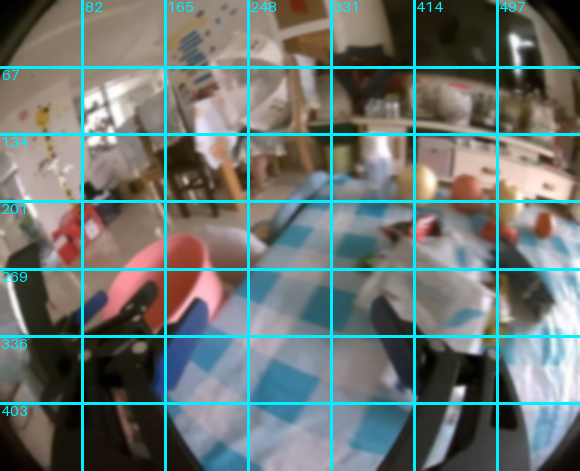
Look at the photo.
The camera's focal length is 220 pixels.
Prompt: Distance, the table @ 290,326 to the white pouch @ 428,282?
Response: The straight-line distance between the table @ 290,326 and the white pouch @ 428,282 is 158 mm.

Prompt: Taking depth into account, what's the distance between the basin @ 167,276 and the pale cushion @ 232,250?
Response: From the basin @ 167,276 to the pale cushion @ 232,250 it is 141 mm.

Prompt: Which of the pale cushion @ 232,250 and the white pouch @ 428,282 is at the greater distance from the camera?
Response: Between the pale cushion @ 232,250 and the white pouch @ 428,282, the one lying at greater depth is the pale cushion.

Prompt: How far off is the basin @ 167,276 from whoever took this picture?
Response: From the lens, the basin @ 167,276 is about 376 mm away.

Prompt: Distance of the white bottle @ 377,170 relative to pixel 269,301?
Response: The white bottle @ 377,170 lies at a distance from pixel 269,301 of about 282 mm.

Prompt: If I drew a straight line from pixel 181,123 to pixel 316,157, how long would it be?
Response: A straight line from pixel 181,123 to pixel 316,157 would be 997 mm long.

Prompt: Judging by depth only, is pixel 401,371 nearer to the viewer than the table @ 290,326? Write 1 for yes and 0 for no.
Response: 1

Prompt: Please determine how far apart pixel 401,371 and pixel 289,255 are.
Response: The Euclidean distance from pixel 401,371 to pixel 289,255 measures 279 mm.

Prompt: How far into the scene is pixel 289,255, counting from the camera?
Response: Relative to the camera, pixel 289,255 sits at a depth of 343 mm.

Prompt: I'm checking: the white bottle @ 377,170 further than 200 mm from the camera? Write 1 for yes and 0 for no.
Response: 1

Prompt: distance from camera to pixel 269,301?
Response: The distance from the camera to pixel 269,301 comes out to 282 mm.

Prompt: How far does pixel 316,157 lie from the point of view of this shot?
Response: Pixel 316,157 is at a depth of 1594 mm.

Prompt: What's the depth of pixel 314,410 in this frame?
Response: From the lens, pixel 314,410 is about 164 mm away.

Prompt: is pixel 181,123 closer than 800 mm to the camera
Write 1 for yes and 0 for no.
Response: 0

